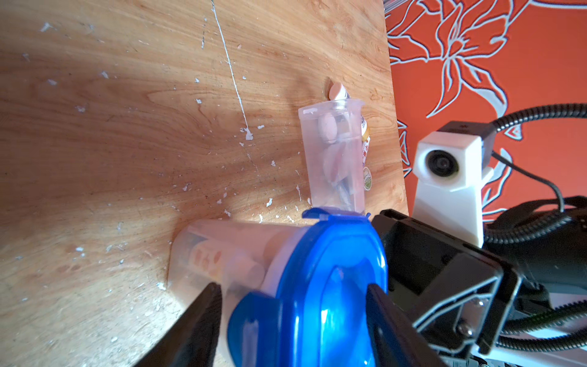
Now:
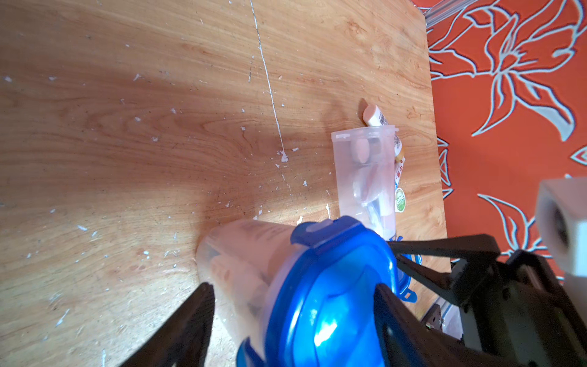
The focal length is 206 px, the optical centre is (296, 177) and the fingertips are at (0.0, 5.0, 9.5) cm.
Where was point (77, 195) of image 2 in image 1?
out of view
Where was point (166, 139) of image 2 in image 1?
[97, 109]
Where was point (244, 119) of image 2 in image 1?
[199, 91]
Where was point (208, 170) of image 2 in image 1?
[157, 149]
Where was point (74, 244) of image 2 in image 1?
out of view
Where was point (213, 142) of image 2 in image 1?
[162, 115]
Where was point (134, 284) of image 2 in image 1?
[65, 288]
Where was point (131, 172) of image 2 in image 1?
[48, 149]
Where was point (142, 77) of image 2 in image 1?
[54, 28]
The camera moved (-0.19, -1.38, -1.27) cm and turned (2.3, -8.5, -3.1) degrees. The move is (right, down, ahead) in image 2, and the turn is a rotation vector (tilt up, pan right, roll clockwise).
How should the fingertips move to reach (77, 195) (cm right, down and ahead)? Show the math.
Same point in image 1: out of view, so can't triangulate
Depth by eye: about 13.9 cm
Right of the camera = (x - centre x) * depth / focal length = (77 - 296) * 13.9 / 206 = -14.8 cm
Down from the camera = (y - centre y) * depth / focal length = (195 - 177) * 13.9 / 206 = 1.2 cm
From the fingertips = (right, down, depth) - fingertips = (-14.8, 1.2, 13.9) - (0.0, 5.0, 9.5) = (-14.8, -3.8, 4.4) cm
If I closed now, would that point be between the fingertips? no
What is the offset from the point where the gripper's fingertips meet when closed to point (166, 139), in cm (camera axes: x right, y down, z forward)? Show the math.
Same point in image 1: (97, 109)
Lens distortion: small
With the camera's turn undone = (97, 109) rotated by (-2.3, 8.5, 3.1) degrees = (154, 117)
Shift in y = 117 - 139 = -22 px
Pixels from centre = 117 - 177 = -60 px
Depth = (focal length * move down - pixels from centre * move ahead) / shift = (206 * (-1.38) - (-60) * (-1.27)) / (-22) = (-284.28 - 76.2) / (-22) = -360.48 / (-22) = 16.4 cm
Right of the camera = (x - centre x) * depth / focal length = (166 - 296) * 16.4 / 206 = -10.3 cm
Down from the camera = (y - centre y) * depth / focal length = (139 - 177) * 16.4 / 206 = -3.0 cm
From the fingertips = (right, down, depth) - fingertips = (-10.3, -3.0, 16.4) - (0.0, 5.0, 9.5) = (-10.3, -8.0, 6.9) cm
If I closed now, would that point be between the fingertips? no
